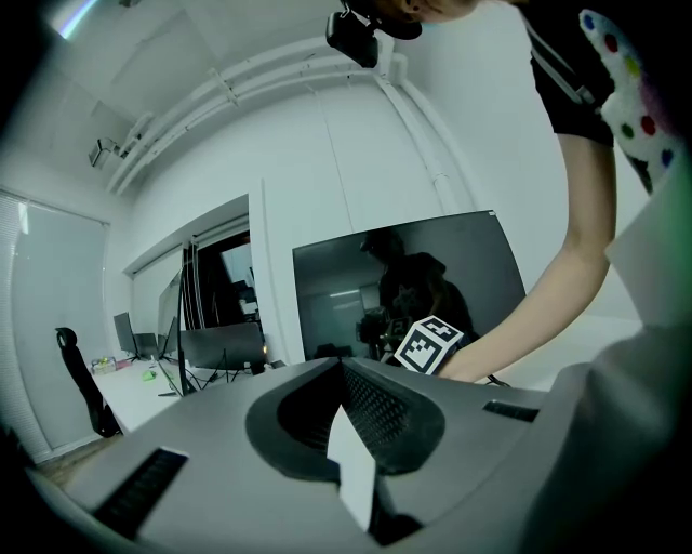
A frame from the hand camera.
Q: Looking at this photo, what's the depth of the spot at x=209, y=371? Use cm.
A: 70.7
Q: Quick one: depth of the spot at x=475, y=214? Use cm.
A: 39.1
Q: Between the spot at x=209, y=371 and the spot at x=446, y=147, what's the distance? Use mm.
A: 2030
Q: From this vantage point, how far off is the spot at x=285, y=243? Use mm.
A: 866
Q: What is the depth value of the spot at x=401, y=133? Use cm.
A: 86.5
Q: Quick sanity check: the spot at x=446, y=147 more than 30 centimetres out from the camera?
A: Yes
